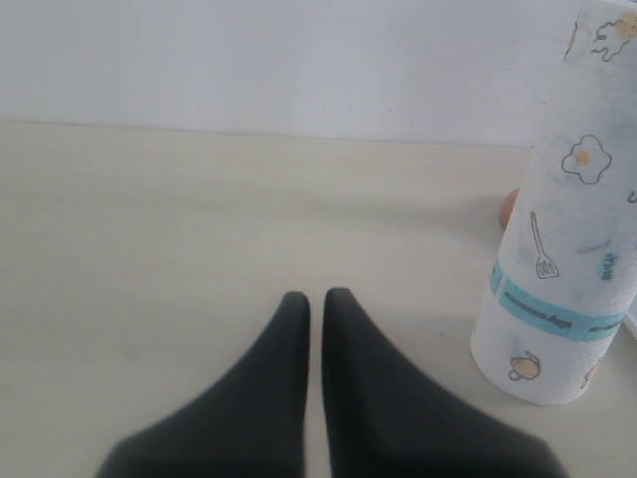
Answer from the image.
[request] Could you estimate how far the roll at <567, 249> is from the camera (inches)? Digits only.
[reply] 10.8
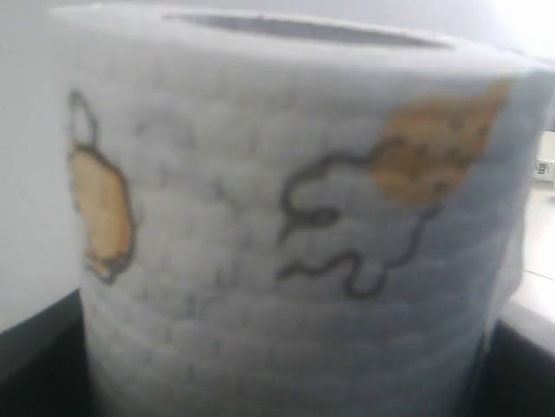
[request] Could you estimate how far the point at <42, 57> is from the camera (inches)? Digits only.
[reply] 16.2
